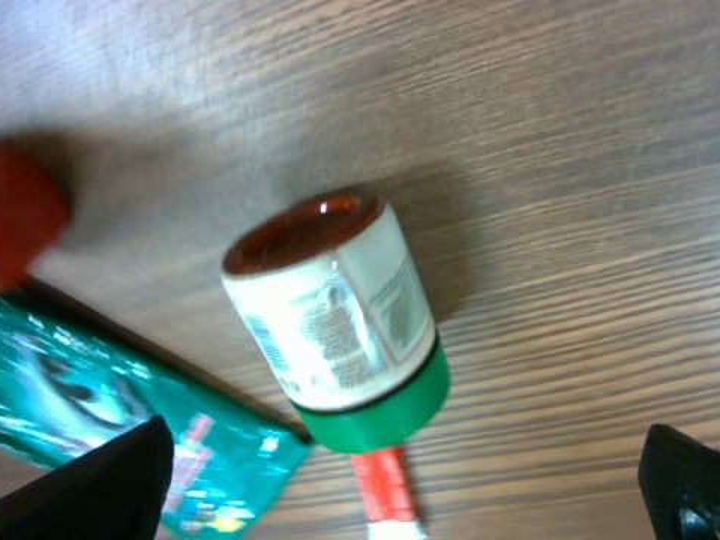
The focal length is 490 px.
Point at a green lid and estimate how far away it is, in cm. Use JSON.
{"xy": [372, 428], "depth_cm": 17.4}
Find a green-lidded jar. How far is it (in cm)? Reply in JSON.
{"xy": [323, 284], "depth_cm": 15.1}
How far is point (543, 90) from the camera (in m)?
0.177
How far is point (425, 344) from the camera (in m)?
0.177
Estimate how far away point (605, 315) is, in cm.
22.0
